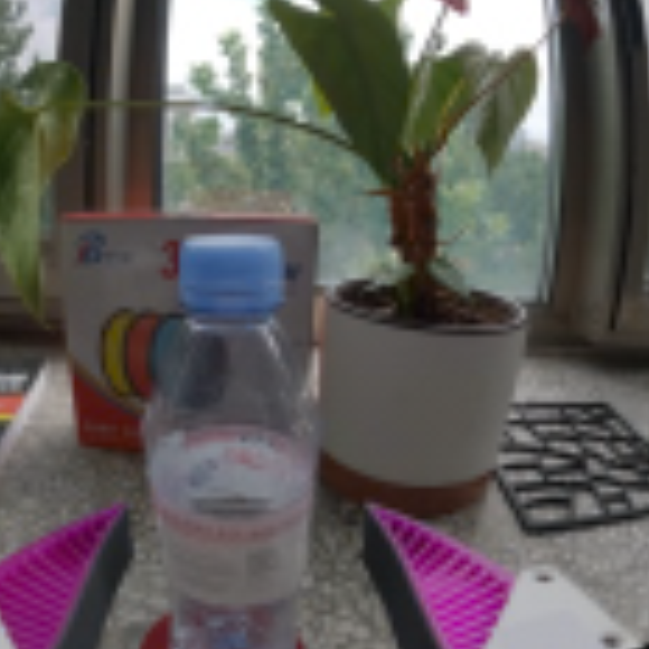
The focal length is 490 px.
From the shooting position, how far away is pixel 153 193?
0.670 metres

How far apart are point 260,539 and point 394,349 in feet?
0.659

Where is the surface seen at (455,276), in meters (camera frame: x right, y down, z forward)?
(0.099, -0.035, 0.355)

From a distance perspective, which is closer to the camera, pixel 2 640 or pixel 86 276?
pixel 2 640

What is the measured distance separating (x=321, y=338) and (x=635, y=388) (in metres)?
0.568

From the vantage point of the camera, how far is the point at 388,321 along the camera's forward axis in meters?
0.332

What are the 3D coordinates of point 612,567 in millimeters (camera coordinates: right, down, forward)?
(231, 181, 289)

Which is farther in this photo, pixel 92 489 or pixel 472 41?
pixel 472 41

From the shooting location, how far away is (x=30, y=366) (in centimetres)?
49.9

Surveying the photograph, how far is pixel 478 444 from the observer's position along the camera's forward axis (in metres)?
0.351

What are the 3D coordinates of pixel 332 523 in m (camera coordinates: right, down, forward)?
(0.010, 0.148, 0.348)

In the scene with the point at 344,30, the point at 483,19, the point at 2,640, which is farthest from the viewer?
the point at 483,19

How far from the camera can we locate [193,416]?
5.48 inches

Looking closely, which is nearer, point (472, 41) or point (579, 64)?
point (472, 41)

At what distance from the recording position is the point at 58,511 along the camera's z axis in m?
0.312

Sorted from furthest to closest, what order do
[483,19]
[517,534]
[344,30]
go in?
[483,19] > [517,534] > [344,30]

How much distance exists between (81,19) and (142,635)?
66.7 centimetres

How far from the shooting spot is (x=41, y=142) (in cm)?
32.3

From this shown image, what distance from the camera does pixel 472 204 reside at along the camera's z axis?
2.387 ft

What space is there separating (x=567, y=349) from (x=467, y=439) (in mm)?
540

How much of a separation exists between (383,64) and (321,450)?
29.6 cm

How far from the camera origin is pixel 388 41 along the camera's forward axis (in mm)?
264

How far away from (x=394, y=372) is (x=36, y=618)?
0.913 ft
